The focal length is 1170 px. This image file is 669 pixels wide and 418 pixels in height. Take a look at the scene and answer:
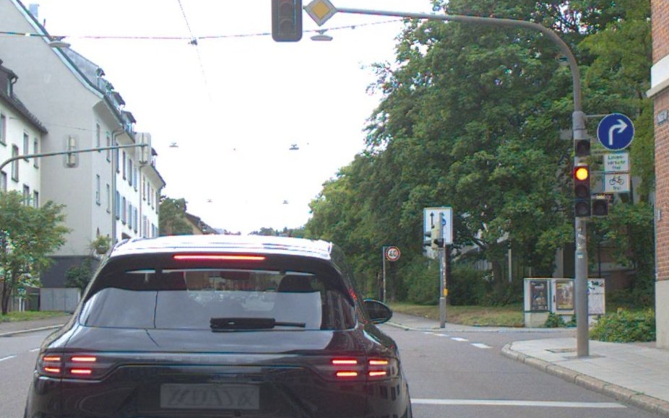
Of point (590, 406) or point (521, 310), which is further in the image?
point (521, 310)

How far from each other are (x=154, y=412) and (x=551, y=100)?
38.6 meters

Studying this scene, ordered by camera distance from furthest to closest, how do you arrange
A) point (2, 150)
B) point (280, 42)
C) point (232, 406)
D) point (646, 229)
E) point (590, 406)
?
point (2, 150), point (646, 229), point (280, 42), point (590, 406), point (232, 406)

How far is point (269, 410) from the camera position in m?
5.23

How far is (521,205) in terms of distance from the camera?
4052 centimetres

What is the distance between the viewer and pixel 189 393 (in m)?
5.25

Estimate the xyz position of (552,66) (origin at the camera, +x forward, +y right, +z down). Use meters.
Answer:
(43.25, 7.98, -4.99)

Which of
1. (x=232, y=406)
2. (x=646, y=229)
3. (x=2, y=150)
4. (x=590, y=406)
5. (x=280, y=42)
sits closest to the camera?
(x=232, y=406)

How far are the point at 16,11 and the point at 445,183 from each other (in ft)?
117

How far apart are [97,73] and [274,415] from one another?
6714 cm

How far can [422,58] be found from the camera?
4717cm

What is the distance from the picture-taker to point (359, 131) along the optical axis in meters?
63.8

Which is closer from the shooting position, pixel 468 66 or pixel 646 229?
pixel 468 66

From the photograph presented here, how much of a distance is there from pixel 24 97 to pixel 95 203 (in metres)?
7.20

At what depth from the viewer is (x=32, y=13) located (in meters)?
74.0

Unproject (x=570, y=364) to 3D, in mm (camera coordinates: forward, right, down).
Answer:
(17931, 3615, 2283)

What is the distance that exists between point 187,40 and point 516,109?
57.3ft

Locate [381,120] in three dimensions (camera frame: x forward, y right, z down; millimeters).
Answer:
(63520, 2552, -4538)

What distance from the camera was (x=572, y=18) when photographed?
150ft

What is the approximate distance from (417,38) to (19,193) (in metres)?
19.8

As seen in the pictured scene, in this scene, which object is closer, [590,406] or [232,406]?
[232,406]

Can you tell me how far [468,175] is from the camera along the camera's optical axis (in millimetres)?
42509

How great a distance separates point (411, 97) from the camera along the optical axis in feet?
177
